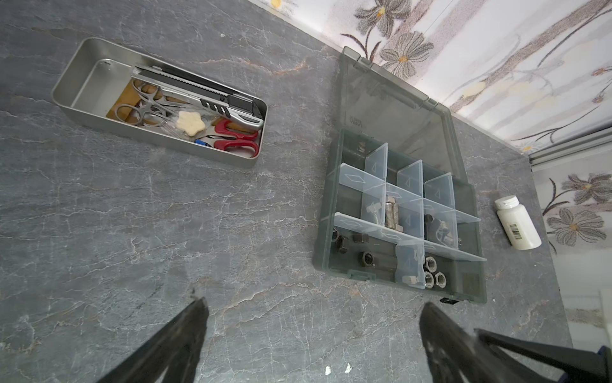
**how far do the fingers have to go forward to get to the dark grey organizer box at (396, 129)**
~367 millimetres.

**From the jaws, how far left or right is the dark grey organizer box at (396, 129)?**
169 millimetres right.

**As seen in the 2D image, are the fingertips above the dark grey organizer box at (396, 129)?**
No.

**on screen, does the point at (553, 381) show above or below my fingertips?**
Below.

